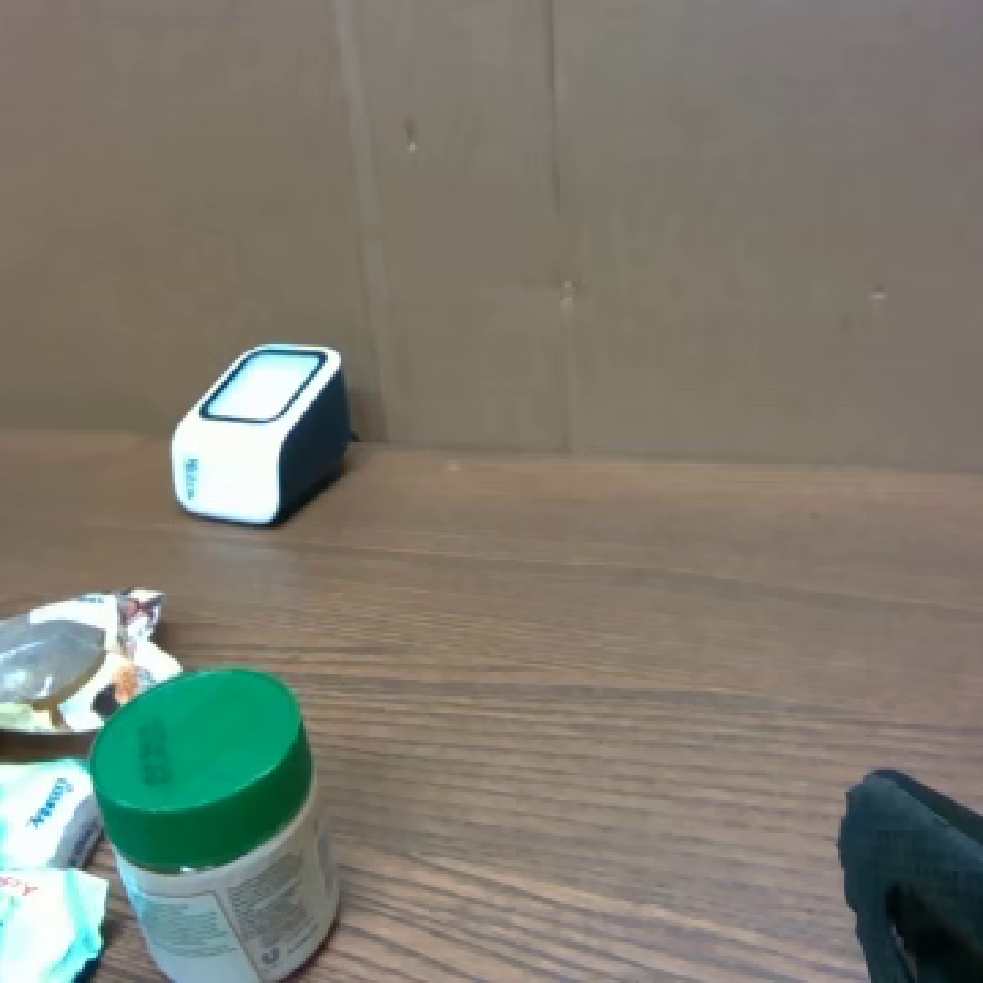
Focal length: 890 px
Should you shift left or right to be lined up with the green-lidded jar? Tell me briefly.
I'm going with left.
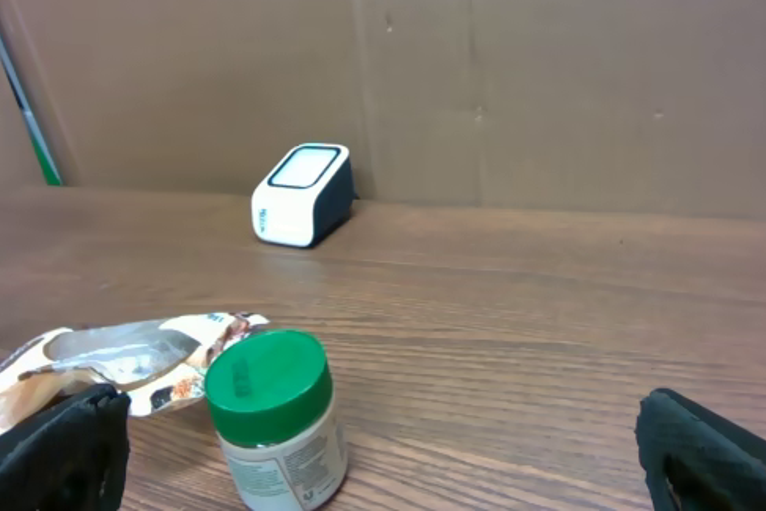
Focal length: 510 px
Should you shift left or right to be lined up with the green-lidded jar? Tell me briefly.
I'm going with left.
